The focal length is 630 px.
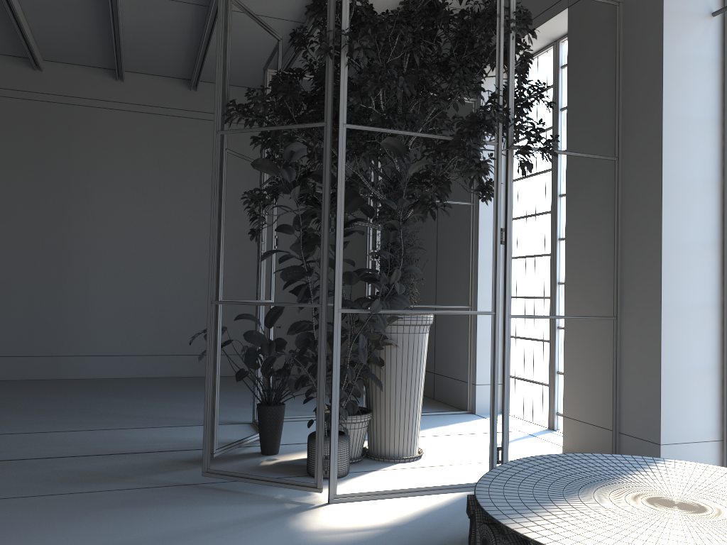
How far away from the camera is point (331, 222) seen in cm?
377

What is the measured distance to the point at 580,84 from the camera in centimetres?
494

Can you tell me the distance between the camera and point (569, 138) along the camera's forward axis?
504 centimetres

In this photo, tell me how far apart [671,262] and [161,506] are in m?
3.51

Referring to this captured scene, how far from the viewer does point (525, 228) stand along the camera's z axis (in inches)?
258

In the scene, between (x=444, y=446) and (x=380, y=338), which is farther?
(x=444, y=446)

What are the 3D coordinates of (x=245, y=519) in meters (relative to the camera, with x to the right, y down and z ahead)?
(-0.64, 1.34, 3.42)

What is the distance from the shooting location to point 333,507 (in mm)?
3634

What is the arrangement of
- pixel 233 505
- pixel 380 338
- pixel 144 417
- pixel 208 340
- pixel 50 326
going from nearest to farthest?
pixel 233 505 → pixel 208 340 → pixel 380 338 → pixel 144 417 → pixel 50 326

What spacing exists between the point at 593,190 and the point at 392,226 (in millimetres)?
1876

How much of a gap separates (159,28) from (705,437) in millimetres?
6956

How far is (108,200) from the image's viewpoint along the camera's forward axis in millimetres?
8791

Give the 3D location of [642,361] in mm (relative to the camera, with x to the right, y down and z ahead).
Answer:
(1876, 598, 4228)

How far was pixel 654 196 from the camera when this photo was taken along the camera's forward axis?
4183 millimetres

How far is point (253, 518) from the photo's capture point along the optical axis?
3.43 meters

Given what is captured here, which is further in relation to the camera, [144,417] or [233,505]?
[144,417]

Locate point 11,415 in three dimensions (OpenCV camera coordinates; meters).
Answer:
(-3.38, 1.37, 6.03)

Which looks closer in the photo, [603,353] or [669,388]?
[669,388]

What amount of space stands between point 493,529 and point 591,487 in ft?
2.15

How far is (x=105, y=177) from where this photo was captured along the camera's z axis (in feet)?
28.8

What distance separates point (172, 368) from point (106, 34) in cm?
450

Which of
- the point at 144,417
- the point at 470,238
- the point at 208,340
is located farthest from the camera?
the point at 470,238

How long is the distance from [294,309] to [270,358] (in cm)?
559
